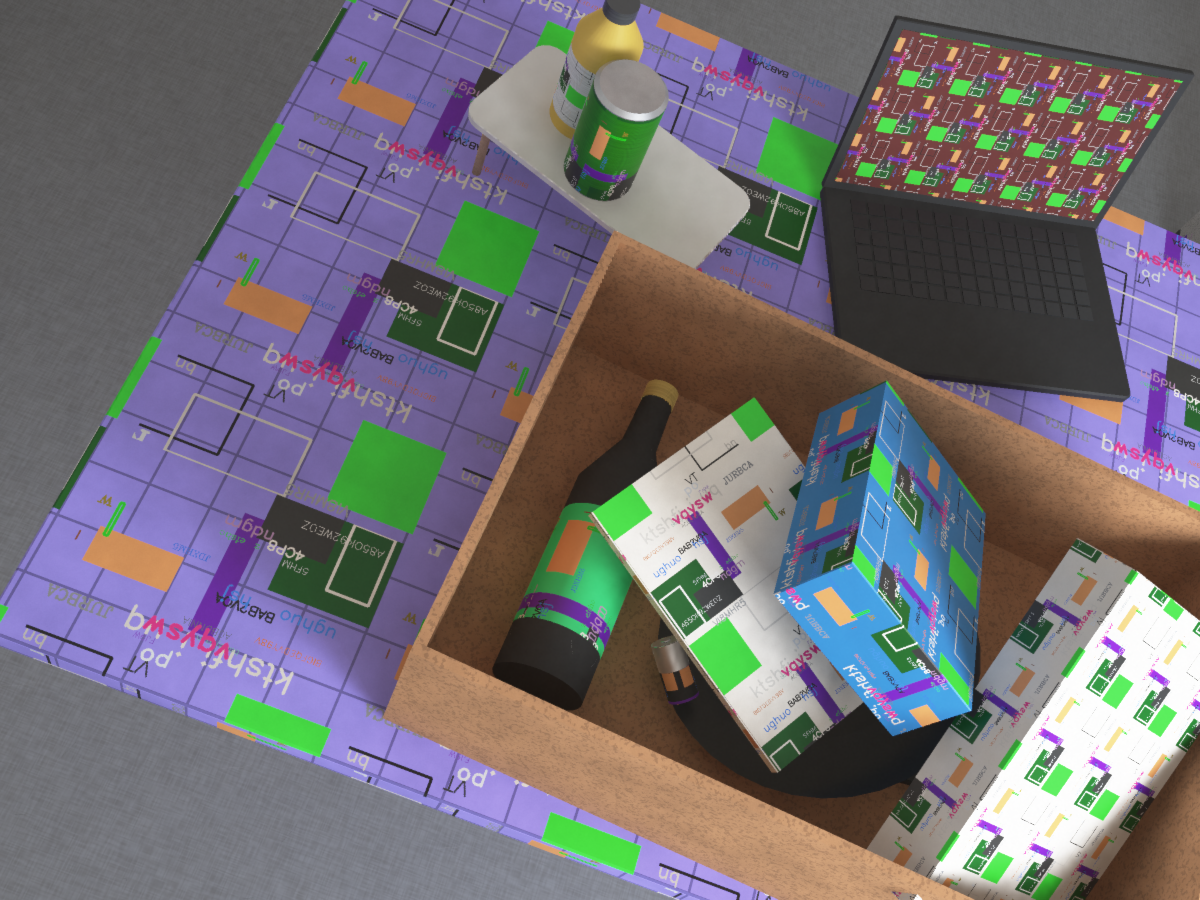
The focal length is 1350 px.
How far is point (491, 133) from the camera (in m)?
1.238
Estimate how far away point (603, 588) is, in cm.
107.0
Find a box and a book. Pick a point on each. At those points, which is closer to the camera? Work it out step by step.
Box: at (887, 562), depth ~ 94.4 cm
Book: at (726, 576), depth ~ 104.6 cm
Compare the depths: 94.4 < 104.6
Closer to the camera: box
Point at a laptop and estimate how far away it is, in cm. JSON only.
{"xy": [987, 206], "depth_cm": 144.0}
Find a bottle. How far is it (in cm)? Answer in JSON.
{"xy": [581, 572], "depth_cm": 106.8}
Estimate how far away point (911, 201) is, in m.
1.424
